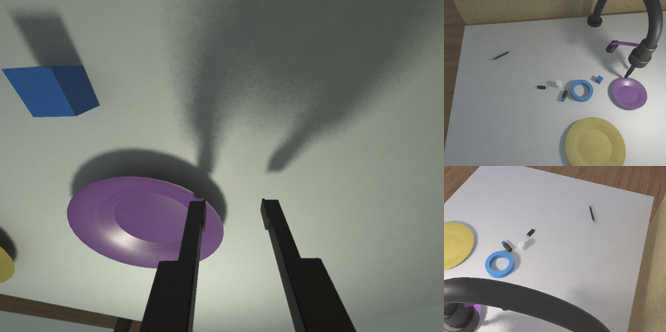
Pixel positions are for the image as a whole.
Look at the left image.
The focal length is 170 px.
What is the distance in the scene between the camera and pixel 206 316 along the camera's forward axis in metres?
0.430

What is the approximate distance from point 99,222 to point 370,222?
34.4 centimetres

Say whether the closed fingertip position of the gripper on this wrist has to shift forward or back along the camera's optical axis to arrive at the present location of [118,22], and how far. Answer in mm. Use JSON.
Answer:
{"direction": "back", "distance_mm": 51}

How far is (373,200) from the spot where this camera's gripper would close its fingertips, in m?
0.178

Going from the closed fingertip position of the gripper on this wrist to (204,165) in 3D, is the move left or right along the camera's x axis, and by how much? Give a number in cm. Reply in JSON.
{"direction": "left", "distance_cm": 2.7}

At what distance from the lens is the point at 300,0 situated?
98 mm

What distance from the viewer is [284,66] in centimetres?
11.7

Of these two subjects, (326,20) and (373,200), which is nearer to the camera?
(326,20)

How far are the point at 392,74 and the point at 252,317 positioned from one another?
57.7 centimetres

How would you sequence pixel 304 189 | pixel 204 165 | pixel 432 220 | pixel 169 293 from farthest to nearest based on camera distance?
pixel 432 220
pixel 304 189
pixel 204 165
pixel 169 293

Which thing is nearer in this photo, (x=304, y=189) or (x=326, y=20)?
(x=326, y=20)

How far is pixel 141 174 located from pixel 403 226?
0.349 m

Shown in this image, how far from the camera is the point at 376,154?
0.161 meters

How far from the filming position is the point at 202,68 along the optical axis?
0.116m

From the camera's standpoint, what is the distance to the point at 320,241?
0.246 metres

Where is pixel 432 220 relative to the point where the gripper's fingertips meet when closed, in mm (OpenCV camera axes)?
(276, 39, 73)

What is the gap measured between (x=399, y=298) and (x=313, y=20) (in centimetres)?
62.2

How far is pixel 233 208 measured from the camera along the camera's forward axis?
0.655 feet

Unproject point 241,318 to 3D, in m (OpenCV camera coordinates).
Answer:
(0.052, 0.415, 0.449)

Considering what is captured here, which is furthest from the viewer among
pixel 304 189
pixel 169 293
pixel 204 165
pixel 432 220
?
pixel 432 220

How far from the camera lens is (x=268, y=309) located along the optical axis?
41.7 cm

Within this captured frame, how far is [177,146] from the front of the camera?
0.151 metres

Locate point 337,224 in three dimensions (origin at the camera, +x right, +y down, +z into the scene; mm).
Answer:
(156, 78, 223)

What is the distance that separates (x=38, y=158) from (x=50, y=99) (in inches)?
3.60

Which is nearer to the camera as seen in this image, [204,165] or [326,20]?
[326,20]

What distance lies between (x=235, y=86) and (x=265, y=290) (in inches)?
15.55

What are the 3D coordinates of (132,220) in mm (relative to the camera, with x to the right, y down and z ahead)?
(-108, 67, 201)
